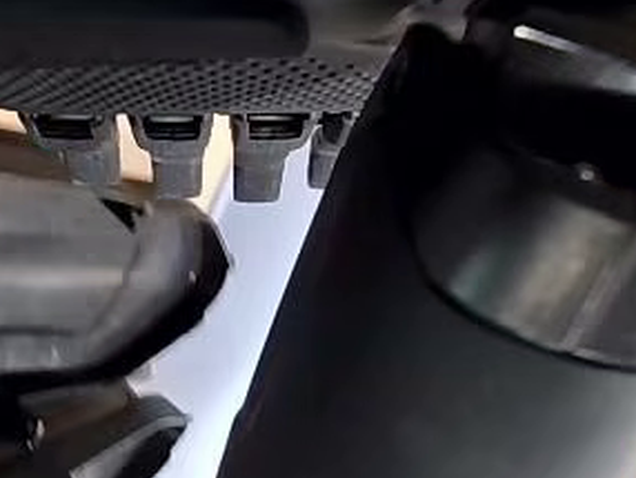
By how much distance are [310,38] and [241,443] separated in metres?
0.046

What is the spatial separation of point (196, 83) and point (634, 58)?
4.6 centimetres

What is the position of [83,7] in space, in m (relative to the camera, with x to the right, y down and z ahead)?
(-0.019, -0.019, 0.053)

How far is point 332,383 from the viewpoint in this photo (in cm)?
6.5

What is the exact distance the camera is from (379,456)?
6.5 centimetres

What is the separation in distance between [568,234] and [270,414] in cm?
3.6

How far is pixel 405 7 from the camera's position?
57 millimetres

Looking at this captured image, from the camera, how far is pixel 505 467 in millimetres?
63

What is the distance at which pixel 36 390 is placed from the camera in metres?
0.319

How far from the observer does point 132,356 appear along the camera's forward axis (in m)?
0.368

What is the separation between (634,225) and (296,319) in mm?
31

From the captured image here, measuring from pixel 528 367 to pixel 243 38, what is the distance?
37 millimetres

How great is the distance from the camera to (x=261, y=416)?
2.91 inches

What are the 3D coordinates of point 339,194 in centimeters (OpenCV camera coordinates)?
(0.2, -0.4, 6.5)

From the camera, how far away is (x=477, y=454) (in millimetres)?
63

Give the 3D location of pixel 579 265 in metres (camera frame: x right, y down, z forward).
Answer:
(0.020, 0.002, 0.055)

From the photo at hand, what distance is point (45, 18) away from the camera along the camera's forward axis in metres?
0.053
